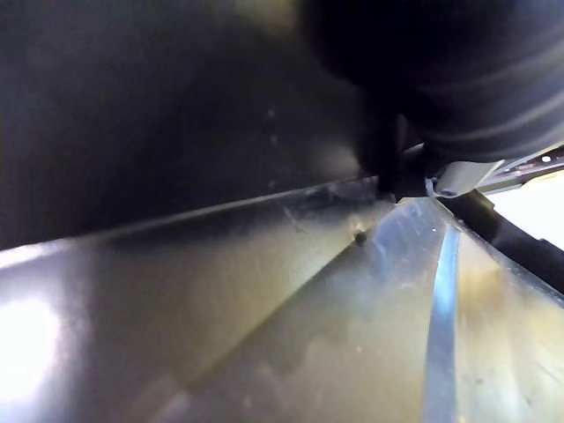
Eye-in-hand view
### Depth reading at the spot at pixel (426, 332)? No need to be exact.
~9 cm.

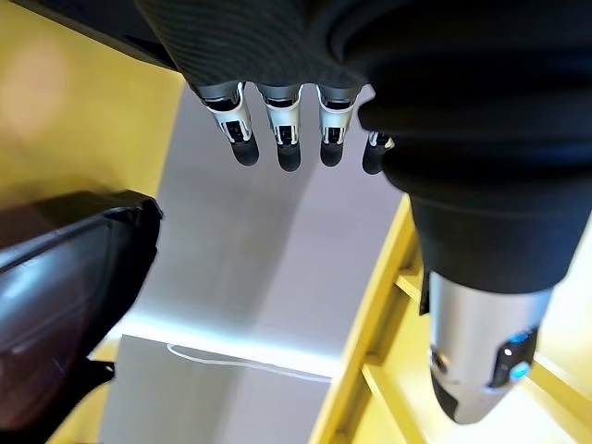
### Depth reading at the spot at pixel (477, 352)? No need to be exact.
~7 cm.

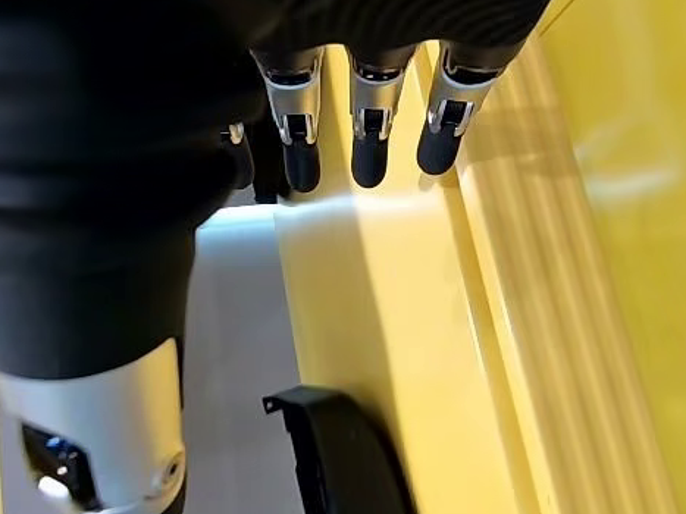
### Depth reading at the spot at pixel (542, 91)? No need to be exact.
~15 cm.

